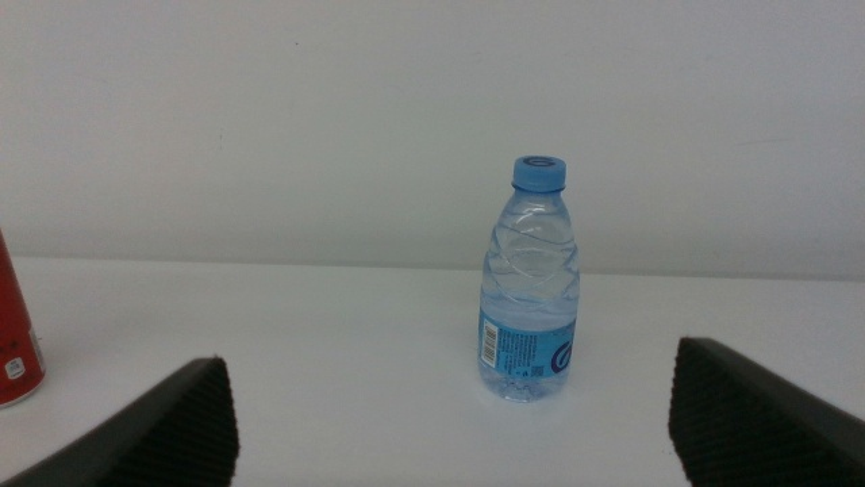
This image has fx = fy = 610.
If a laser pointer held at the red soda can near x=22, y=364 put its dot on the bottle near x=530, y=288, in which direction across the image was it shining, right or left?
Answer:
right
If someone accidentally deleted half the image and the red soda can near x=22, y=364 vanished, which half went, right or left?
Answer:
left
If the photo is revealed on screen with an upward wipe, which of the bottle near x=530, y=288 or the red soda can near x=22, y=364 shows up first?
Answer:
the red soda can
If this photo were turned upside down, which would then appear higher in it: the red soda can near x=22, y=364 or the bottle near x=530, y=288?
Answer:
the red soda can
